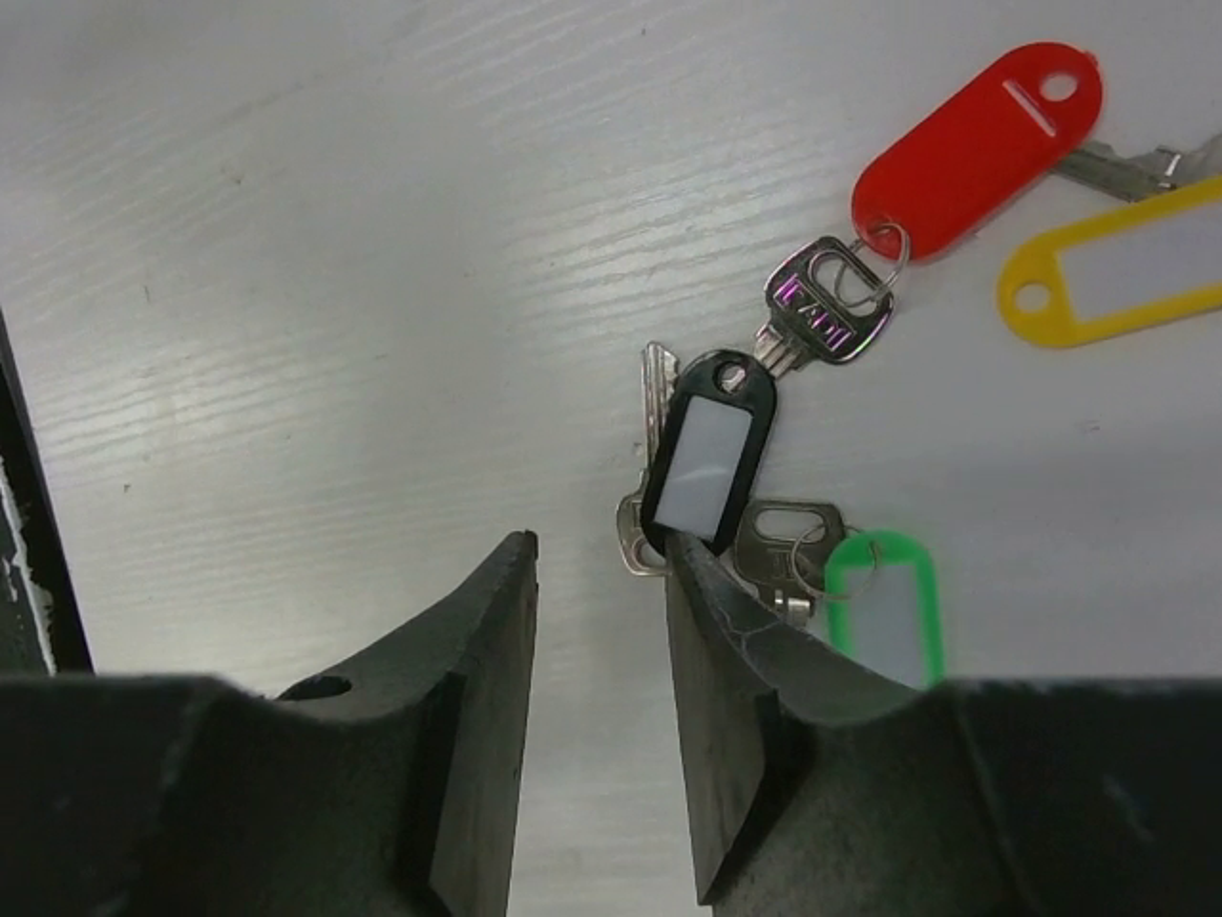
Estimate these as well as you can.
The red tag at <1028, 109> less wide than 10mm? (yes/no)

No

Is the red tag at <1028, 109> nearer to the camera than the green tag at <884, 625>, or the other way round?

The red tag

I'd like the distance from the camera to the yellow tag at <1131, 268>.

136mm

